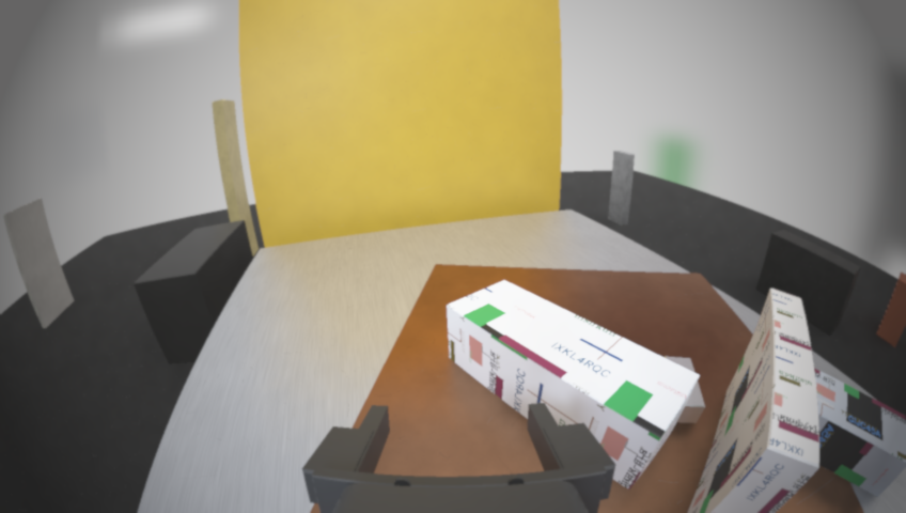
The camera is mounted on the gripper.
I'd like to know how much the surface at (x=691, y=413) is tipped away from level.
90°
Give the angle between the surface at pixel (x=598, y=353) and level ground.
0°
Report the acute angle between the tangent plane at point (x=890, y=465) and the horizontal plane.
90°
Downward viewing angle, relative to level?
23°
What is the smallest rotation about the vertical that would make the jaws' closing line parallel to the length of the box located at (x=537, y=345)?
52°
